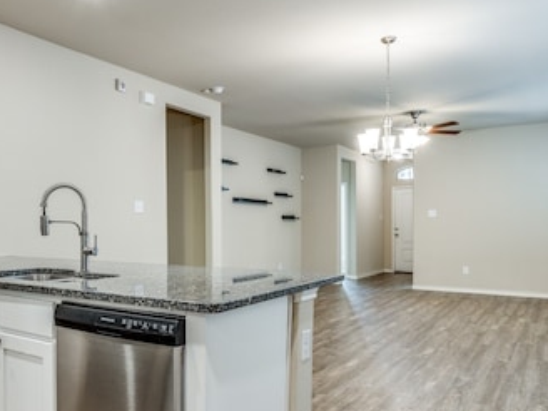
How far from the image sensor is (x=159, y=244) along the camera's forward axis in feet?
15.8

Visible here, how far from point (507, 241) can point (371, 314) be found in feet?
9.92

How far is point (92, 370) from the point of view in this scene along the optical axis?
167 centimetres

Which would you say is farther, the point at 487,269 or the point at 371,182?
the point at 371,182

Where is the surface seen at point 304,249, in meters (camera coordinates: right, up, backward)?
(0.52, -0.83, -9.56)

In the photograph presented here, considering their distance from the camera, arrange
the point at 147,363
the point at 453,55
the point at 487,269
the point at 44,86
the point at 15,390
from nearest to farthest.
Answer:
the point at 147,363 < the point at 15,390 < the point at 44,86 < the point at 453,55 < the point at 487,269

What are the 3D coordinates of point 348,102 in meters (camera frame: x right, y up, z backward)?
(0.83, 1.21, -6.15)

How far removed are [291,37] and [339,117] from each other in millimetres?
3142

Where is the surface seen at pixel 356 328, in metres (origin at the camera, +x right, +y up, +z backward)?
(0.84, -1.30, -5.45)

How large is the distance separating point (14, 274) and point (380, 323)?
166 inches

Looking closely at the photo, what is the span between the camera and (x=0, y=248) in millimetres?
3303

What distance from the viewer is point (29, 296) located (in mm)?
1856

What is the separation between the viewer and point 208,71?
467 centimetres

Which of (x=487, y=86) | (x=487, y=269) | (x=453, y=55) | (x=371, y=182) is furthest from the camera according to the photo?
(x=371, y=182)

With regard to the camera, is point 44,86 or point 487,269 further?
point 487,269

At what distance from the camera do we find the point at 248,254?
788 cm

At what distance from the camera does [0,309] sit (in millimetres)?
1939

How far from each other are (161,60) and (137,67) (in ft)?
0.97

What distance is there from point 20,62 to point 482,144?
6.88 metres

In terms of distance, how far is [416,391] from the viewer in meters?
3.51

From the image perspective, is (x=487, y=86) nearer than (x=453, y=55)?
No

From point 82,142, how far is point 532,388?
3.78 m

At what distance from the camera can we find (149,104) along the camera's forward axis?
4.77 m
